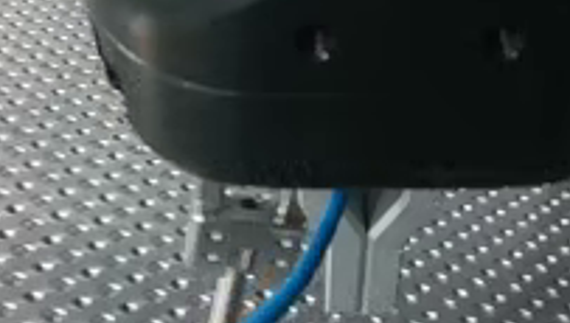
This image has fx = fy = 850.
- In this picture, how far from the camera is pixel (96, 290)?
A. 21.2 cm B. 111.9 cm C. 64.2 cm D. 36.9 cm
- D
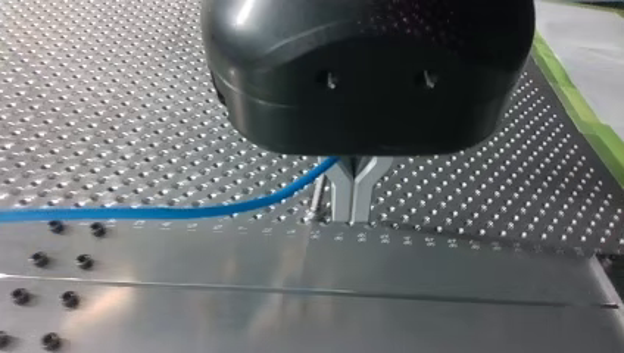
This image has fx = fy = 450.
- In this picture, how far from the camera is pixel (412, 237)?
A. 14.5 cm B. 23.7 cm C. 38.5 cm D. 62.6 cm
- C
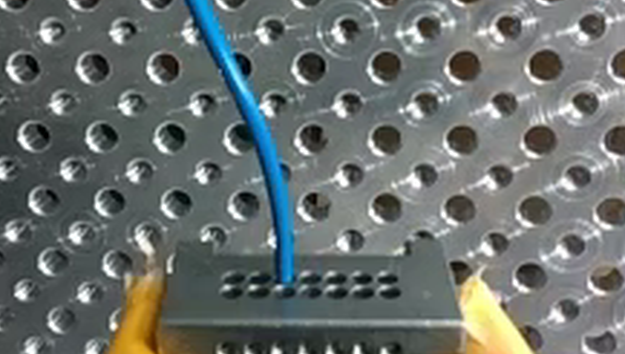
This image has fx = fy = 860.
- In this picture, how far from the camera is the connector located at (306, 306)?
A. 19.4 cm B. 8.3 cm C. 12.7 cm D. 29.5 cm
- C
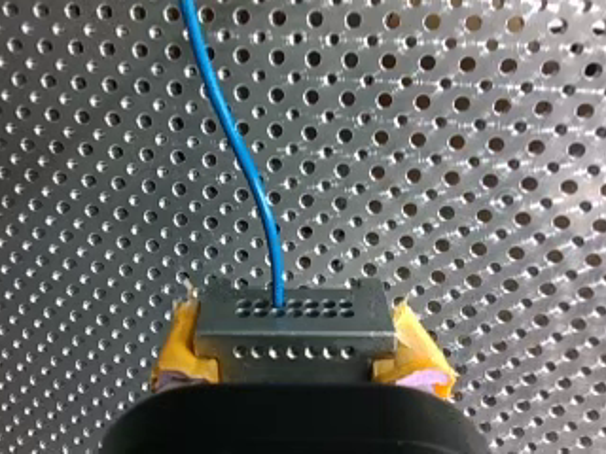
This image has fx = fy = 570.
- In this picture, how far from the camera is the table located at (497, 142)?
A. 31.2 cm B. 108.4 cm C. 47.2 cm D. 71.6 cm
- A
